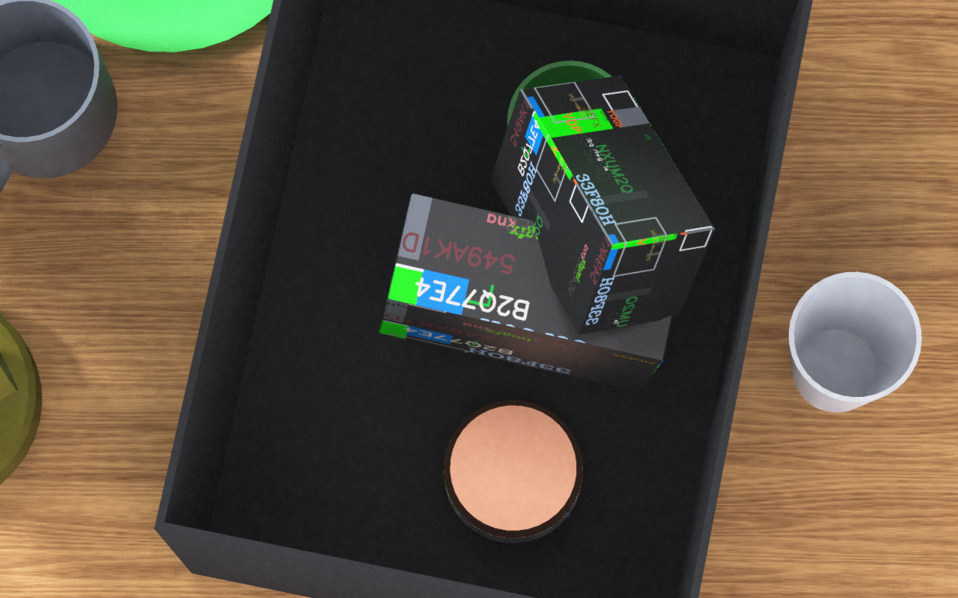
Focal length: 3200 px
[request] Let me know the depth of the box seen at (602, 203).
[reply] Approximately 179 centimetres.
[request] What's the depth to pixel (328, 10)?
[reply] Approximately 204 centimetres.
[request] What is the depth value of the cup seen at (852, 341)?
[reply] Approximately 199 centimetres.
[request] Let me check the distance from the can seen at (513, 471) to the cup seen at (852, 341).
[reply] Approximately 23 centimetres.
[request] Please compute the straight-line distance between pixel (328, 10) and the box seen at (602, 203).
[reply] Approximately 33 centimetres.
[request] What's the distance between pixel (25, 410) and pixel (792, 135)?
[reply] Approximately 51 centimetres.
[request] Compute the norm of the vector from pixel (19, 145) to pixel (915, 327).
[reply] Approximately 55 centimetres.
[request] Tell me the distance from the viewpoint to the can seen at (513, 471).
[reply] Approximately 194 centimetres.
